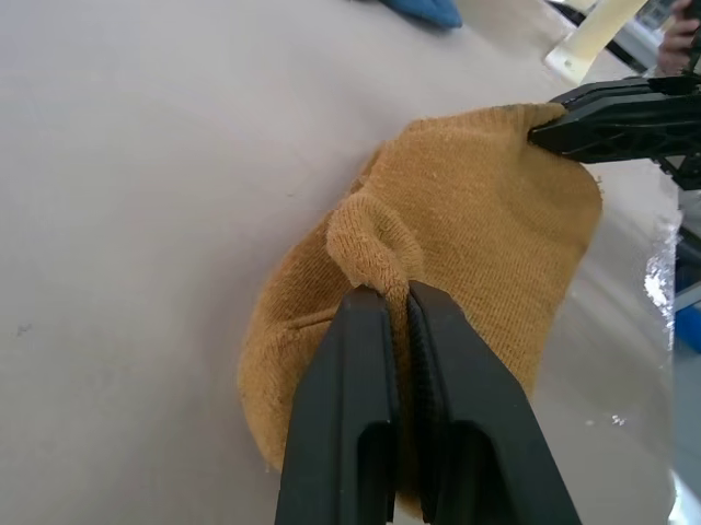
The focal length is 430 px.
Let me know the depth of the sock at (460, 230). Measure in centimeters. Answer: Around 13.7 centimeters.
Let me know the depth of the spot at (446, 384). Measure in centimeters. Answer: Around 6.4 centimeters.
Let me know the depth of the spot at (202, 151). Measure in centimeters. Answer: Around 16.8 centimeters.
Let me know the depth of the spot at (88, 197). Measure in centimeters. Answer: Around 13.5 centimeters.
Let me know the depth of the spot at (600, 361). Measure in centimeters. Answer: Around 19.9 centimeters.
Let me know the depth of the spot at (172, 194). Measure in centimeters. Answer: Around 15.0 centimeters.
